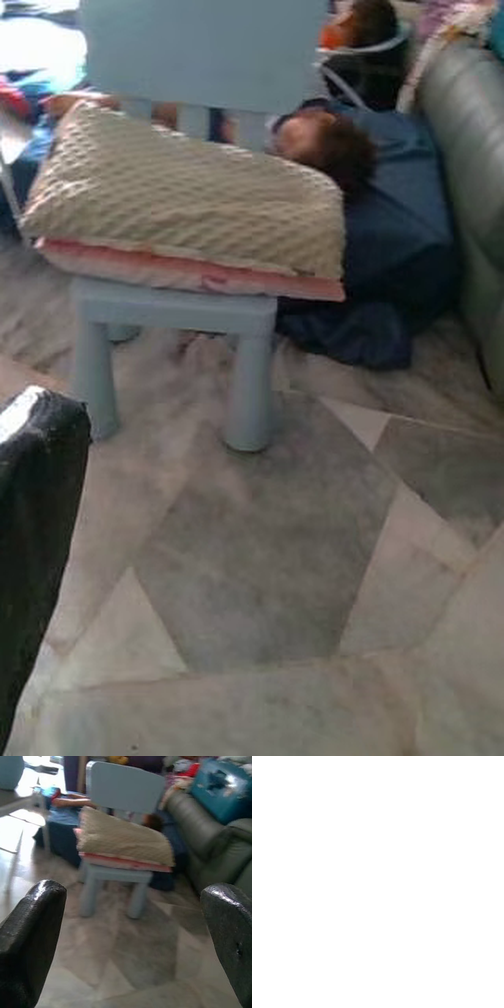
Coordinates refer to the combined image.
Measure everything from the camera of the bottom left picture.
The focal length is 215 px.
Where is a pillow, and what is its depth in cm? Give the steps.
Position in the image: (125, 840)
Edges: (78, 829), (169, 843)
Size in the image = sqrt((169 - 78)**2 + (843 - 829)**2) = 92 px
True size ~ 41.4 cm
Distance = focal length * true size / size in the image = 215 * 41.4 / 92 = 96.8 cm
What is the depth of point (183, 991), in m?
0.88
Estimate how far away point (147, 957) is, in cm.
95.3
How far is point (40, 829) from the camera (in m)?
1.25
